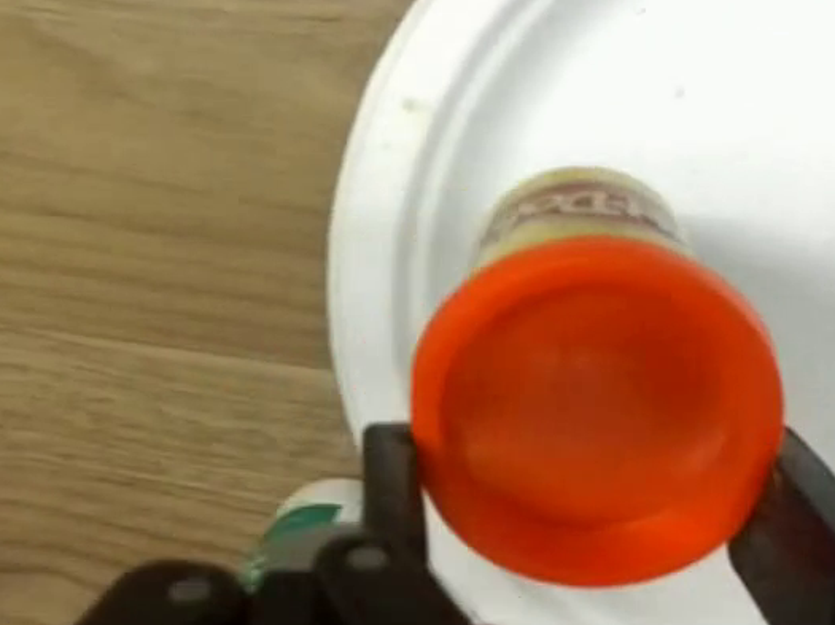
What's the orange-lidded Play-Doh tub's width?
4.8 cm
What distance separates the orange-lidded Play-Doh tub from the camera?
15.4 cm
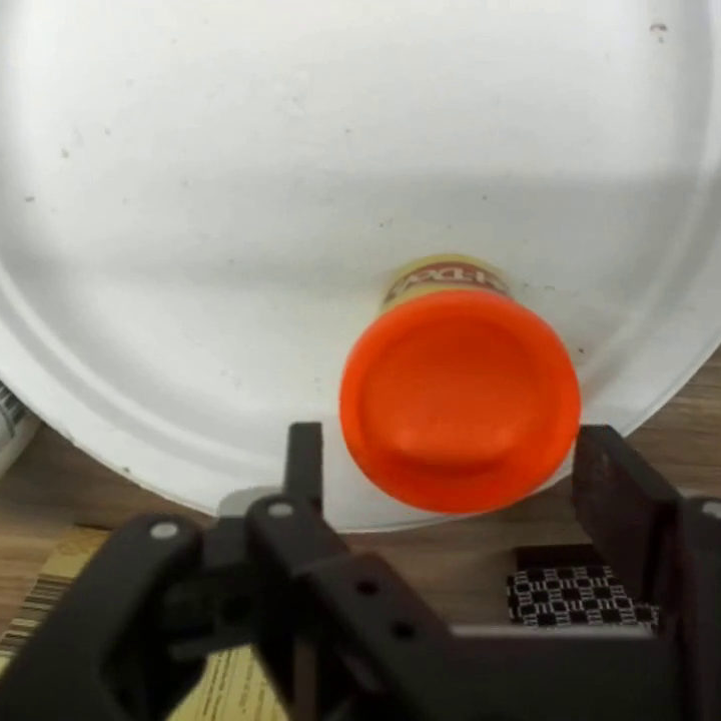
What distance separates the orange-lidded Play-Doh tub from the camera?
15.2 cm
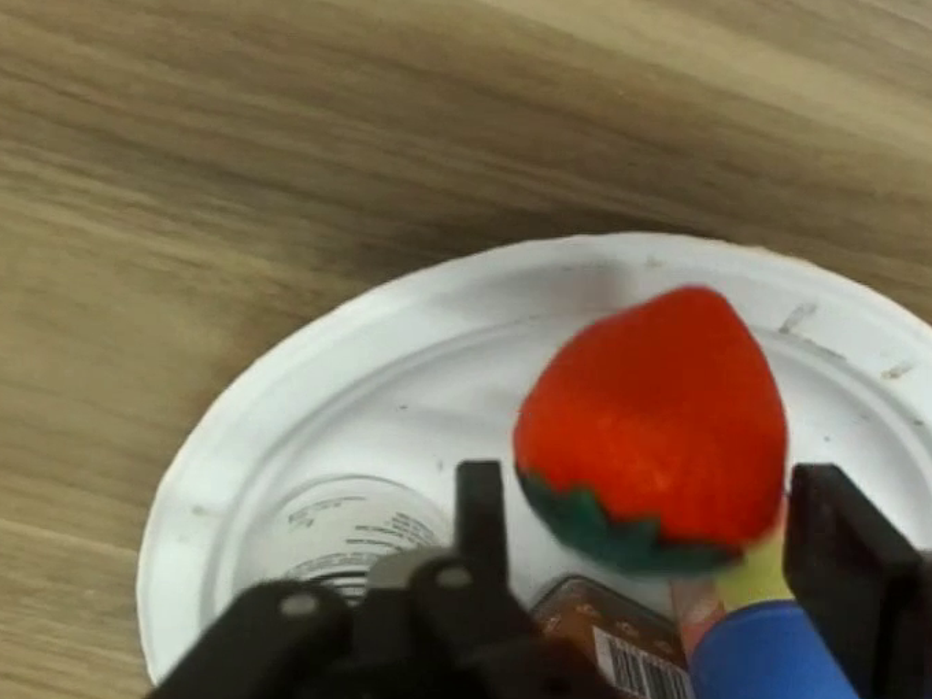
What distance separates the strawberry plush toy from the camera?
14.8 cm
